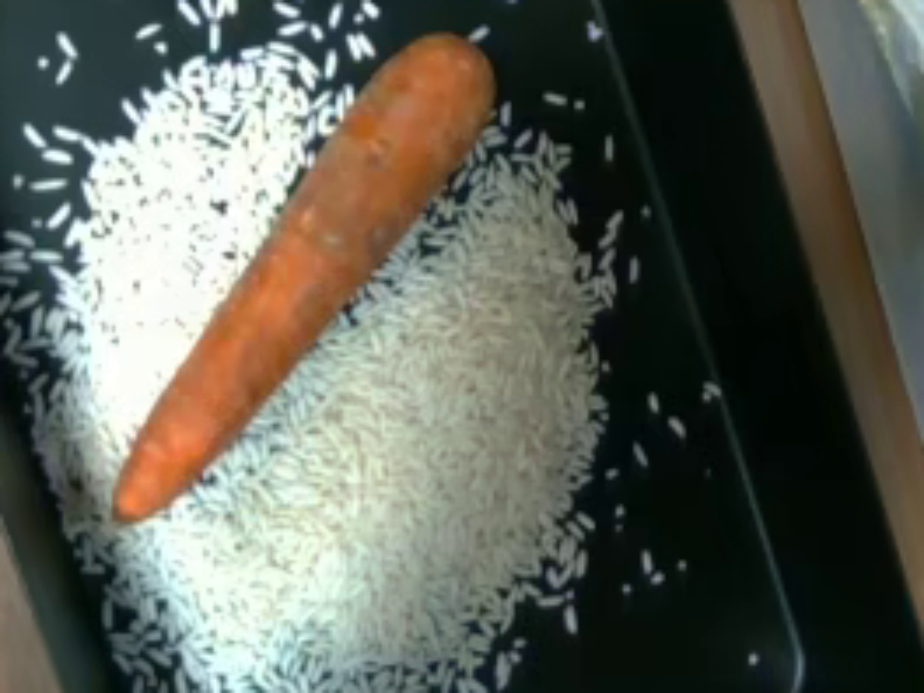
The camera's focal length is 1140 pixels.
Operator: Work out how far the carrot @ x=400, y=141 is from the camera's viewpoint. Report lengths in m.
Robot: 0.251 m or so.
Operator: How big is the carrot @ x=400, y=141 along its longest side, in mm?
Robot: Roughly 129 mm at its longest.
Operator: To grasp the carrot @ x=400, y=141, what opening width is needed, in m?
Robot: Close to 0.022 m.
